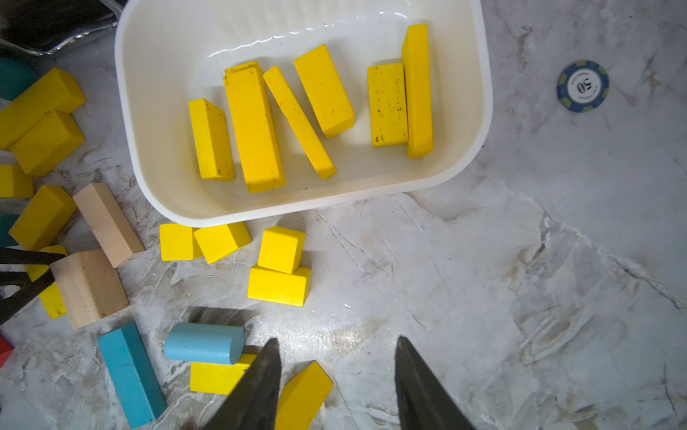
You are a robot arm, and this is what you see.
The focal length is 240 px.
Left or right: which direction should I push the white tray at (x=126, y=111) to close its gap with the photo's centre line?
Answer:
right
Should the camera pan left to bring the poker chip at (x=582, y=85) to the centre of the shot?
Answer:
no
